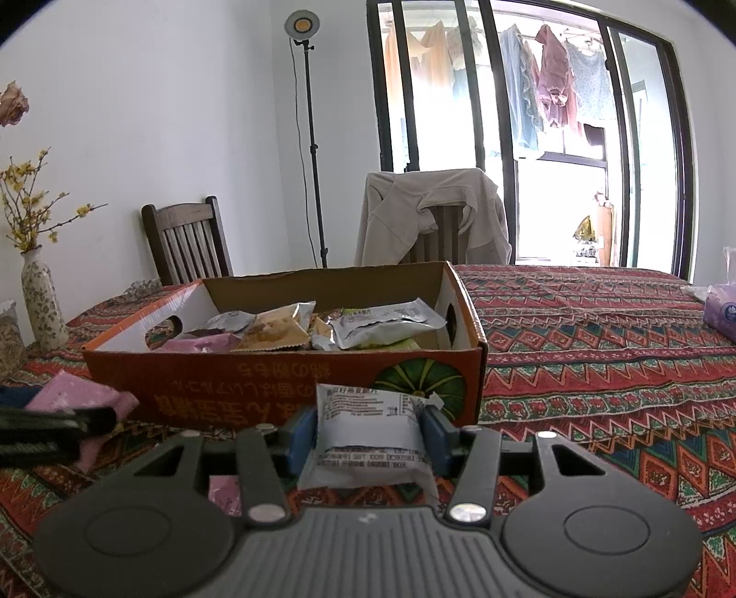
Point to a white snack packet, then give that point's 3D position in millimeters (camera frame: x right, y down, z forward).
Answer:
(368, 439), at (0, 38, 117)

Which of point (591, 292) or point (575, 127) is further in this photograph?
point (575, 127)

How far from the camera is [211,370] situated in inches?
7.98

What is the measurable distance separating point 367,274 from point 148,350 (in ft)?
0.855

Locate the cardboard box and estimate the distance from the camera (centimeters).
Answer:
(295, 382), 19.9 centimeters

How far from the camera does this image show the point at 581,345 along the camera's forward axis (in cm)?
30.8

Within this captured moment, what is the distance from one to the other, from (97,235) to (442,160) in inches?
72.28

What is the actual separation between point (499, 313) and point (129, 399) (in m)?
0.406

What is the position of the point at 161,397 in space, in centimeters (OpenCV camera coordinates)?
(-15.8, 5.0, 22.4)

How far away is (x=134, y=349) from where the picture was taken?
0.945ft

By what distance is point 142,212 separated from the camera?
0.778 m

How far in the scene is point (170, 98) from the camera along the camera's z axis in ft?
2.667

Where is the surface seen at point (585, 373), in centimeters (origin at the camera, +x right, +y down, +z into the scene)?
(19.5, 3.7, 26.2)

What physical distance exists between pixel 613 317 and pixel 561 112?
315.7cm

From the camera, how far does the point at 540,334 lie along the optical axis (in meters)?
0.343

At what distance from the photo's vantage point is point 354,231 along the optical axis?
1892 millimetres

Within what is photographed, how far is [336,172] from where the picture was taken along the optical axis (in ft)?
5.841

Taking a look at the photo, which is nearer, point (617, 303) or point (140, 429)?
point (140, 429)

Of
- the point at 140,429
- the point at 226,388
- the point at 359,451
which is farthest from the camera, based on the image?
the point at 140,429
